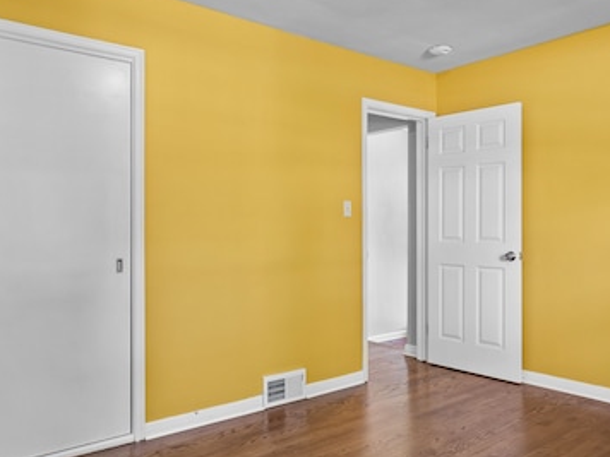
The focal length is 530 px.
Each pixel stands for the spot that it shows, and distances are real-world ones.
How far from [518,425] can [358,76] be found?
2699mm

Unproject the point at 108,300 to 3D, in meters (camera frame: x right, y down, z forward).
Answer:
(-1.09, 0.40, 2.89)

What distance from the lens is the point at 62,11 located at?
2.75 meters

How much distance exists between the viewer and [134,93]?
2978 mm

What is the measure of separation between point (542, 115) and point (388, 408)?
2447 mm

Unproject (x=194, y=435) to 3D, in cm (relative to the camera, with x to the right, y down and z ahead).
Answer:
(-65, 121, 308)

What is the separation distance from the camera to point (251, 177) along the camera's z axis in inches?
138

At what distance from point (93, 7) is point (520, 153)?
10.3ft

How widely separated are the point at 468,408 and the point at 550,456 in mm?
755

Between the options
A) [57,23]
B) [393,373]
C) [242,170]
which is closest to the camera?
[57,23]

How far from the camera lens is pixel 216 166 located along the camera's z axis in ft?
10.9

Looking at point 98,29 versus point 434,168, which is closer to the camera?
point 98,29

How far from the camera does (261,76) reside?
3577mm

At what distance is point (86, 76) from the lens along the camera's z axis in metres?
2.82

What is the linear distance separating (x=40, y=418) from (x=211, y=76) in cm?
218

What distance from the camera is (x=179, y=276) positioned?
316 centimetres

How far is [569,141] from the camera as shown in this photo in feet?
12.9

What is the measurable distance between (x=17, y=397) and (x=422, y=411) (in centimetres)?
241

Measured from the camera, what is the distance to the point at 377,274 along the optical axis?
247 inches

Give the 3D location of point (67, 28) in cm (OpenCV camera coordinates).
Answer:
(-126, -106, 277)

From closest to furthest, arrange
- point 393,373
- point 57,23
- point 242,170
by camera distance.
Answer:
1. point 57,23
2. point 242,170
3. point 393,373

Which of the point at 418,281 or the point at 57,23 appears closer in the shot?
the point at 57,23

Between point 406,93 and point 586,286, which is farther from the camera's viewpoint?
point 406,93
